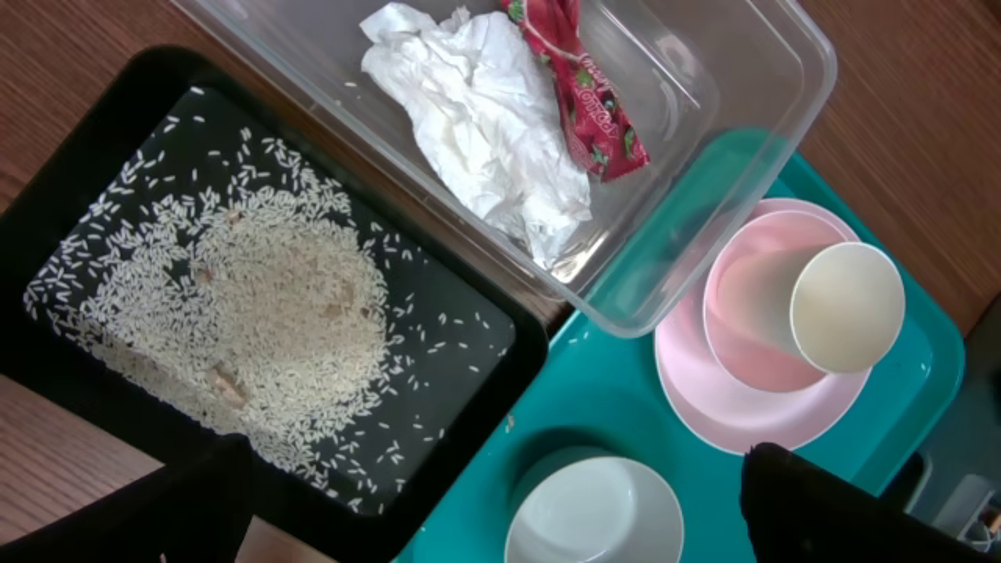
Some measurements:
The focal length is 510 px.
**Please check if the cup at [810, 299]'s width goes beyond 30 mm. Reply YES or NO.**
YES.

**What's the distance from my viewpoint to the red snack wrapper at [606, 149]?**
About 288 mm.

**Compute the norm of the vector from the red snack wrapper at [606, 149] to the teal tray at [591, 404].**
About 177 mm.

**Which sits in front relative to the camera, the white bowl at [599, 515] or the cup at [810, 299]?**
The cup.

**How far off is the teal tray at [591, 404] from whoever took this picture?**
About 360 mm.

